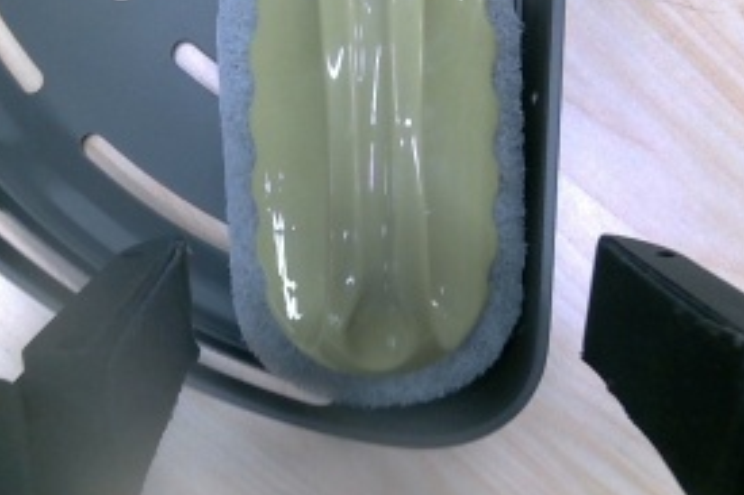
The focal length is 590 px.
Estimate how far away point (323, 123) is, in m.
0.139
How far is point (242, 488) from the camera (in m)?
0.191
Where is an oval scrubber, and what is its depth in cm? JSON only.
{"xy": [372, 28], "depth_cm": 13.4}
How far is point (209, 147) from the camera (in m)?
0.181
